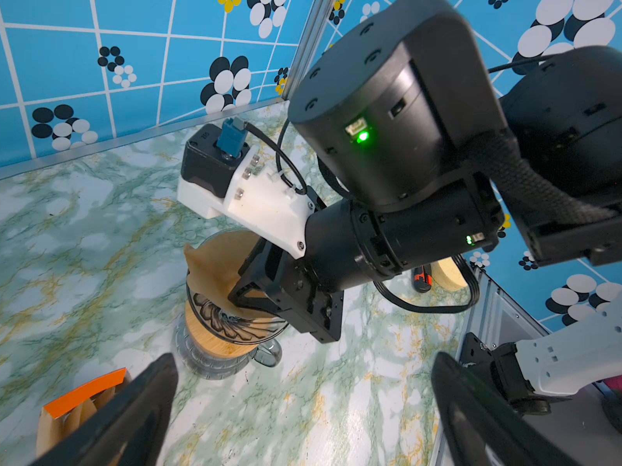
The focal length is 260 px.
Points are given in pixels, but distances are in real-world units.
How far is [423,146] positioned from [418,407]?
482 millimetres

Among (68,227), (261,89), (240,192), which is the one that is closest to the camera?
(240,192)

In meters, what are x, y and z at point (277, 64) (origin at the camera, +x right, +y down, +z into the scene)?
(-0.093, -0.435, 0.687)

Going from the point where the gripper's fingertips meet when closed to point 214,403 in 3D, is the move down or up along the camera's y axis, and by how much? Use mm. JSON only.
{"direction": "down", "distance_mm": 154}

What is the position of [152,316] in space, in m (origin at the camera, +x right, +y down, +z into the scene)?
(-0.214, 0.104, 0.352)

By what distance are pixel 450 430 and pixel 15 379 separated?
407 millimetres

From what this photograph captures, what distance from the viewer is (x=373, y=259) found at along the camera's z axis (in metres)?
0.157

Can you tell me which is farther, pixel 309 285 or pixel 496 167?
pixel 309 285

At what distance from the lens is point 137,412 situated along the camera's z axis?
7.6cm

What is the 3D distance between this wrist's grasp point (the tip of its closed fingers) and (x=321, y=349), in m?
0.361

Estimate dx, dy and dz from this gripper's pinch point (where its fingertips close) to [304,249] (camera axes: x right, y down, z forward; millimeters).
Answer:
(0, -35, 81)

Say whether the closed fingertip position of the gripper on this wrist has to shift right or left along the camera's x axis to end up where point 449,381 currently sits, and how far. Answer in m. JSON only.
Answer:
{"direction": "right", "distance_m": 0.048}

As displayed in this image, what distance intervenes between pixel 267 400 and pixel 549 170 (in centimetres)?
38.0

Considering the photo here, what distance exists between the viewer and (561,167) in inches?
4.24

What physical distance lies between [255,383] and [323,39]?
76.8 cm

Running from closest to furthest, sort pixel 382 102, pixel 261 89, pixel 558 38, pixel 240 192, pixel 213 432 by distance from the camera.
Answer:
pixel 382 102
pixel 240 192
pixel 213 432
pixel 558 38
pixel 261 89

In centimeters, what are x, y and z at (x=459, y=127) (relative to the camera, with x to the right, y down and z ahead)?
(5.8, -3.9, 10.2)

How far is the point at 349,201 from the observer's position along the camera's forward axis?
169mm

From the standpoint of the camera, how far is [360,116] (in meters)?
0.092

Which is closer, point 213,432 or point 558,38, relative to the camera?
point 213,432

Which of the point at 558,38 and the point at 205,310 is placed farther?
the point at 558,38

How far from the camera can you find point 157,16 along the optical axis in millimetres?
393

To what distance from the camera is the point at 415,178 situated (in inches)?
4.37

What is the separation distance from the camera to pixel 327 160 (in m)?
0.114

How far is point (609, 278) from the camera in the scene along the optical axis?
0.590m

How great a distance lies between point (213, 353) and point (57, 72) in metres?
0.430

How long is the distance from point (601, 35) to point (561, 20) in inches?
2.50
